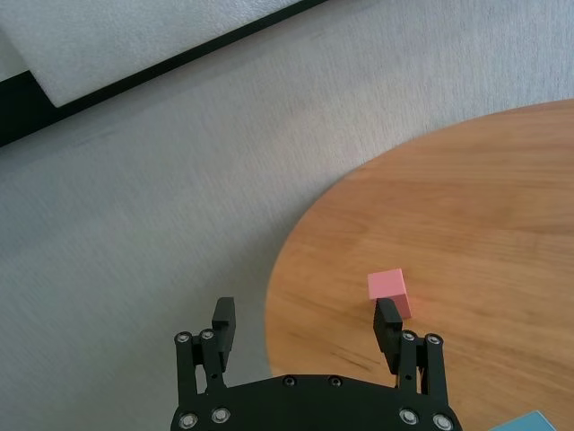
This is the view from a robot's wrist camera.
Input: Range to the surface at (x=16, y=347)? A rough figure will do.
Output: about 19 inches
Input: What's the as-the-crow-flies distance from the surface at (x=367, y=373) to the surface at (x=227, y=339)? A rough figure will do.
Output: about 6 inches
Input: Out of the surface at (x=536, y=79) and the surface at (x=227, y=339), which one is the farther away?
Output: the surface at (x=536, y=79)
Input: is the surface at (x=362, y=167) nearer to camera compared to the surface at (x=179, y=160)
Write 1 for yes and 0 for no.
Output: 0
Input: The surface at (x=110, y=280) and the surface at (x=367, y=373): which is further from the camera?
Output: the surface at (x=110, y=280)
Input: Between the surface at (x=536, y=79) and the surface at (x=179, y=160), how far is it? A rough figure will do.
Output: about 25 inches
